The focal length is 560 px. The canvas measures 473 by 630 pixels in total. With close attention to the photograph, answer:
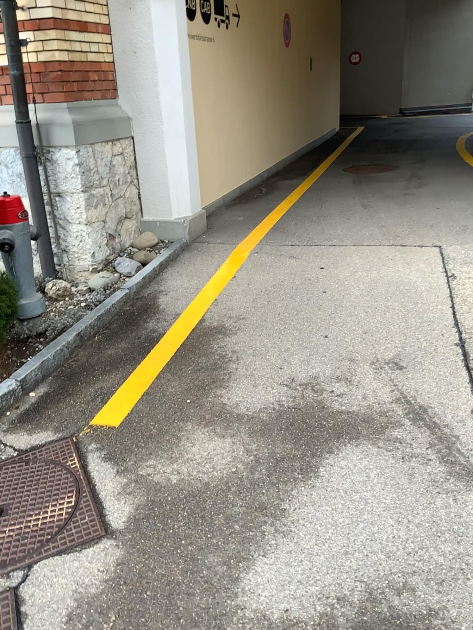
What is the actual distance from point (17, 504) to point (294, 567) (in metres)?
1.14

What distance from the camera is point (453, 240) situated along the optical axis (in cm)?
471

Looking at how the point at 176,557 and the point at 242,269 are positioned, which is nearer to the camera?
the point at 176,557

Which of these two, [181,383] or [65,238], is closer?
[181,383]

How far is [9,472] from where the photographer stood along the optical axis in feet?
8.06

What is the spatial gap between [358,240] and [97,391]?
2814 mm

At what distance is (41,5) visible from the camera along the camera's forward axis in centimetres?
395

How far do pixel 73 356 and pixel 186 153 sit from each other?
2378 millimetres

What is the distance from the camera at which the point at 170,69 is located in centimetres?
464

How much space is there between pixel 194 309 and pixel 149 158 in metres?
1.78

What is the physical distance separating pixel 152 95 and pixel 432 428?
3609mm

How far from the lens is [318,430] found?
2541 mm

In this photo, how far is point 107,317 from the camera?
3.79m

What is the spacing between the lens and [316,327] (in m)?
3.47

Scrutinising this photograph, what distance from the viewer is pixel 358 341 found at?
3.28 meters

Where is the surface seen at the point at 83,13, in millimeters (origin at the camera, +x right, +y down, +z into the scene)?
(-1164, -2298, 4203)

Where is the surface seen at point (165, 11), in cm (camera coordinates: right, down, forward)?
(-58, -247, 449)

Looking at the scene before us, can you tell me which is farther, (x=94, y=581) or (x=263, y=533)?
(x=263, y=533)

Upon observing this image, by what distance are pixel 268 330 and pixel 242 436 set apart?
3.45 ft

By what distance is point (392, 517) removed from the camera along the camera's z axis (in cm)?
203

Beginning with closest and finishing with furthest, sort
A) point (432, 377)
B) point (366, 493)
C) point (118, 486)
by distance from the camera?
point (366, 493) → point (118, 486) → point (432, 377)

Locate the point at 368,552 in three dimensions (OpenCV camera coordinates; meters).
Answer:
(0.45, 0.80, 1.91)

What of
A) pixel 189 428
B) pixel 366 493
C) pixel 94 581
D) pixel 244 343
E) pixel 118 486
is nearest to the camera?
pixel 94 581
